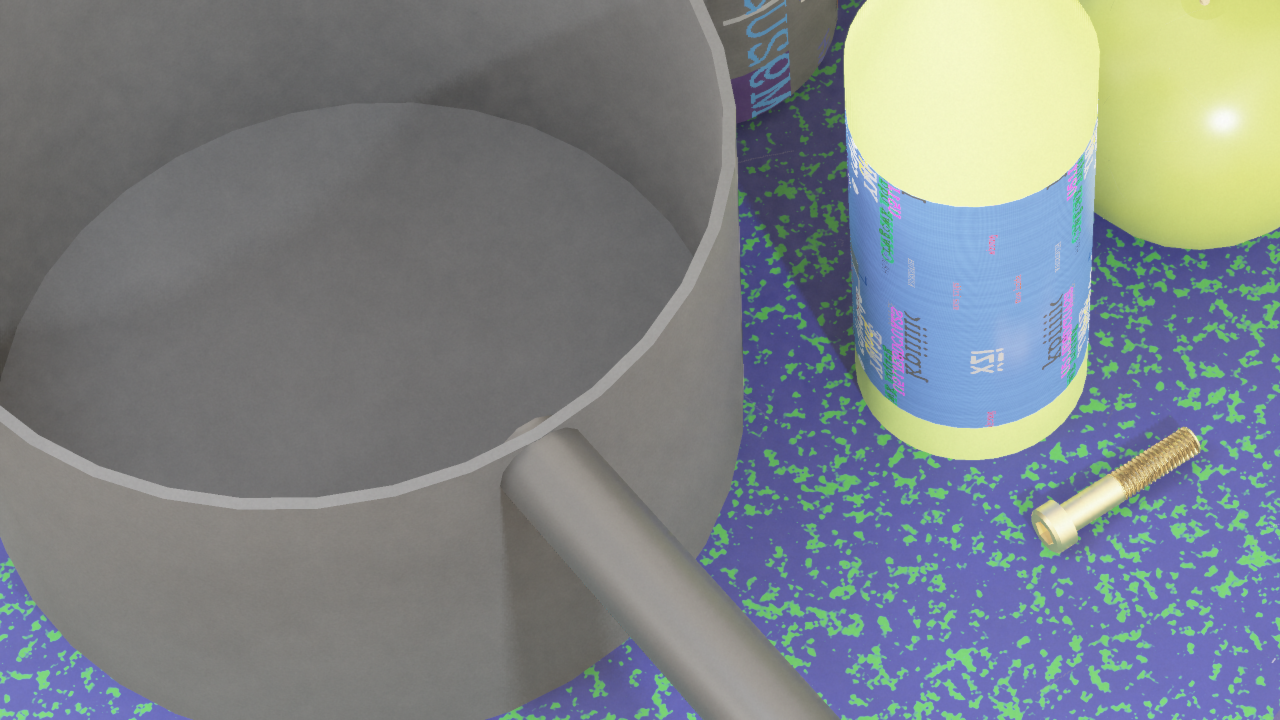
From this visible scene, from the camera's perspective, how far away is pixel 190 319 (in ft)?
3.77

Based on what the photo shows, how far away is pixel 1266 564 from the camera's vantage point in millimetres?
1093

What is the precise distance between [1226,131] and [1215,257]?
0.06 m

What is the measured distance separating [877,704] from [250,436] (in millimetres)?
175

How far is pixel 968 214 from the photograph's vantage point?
1.03 meters

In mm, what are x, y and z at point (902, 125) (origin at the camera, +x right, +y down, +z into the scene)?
(59, -53, 1009)

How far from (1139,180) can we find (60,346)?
10.99 inches

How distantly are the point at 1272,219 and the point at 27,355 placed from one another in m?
0.32

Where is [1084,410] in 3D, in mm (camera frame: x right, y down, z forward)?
(112, 13, 1121)

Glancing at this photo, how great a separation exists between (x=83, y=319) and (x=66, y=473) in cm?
15.6

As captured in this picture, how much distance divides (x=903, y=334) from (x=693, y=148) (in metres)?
0.07

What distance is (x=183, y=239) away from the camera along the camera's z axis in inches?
45.74

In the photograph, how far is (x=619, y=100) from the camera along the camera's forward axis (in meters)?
1.14

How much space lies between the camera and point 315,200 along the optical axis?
1.17 metres

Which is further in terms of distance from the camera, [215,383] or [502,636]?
[215,383]

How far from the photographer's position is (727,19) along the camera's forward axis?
113.1cm

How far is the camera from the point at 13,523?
41.83 inches

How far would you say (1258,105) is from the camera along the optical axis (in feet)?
3.58

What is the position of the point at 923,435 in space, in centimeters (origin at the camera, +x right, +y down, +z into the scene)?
(7.1, 1.9, 111.1)

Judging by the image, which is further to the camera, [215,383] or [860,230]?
[215,383]

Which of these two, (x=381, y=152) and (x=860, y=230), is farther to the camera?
(x=381, y=152)
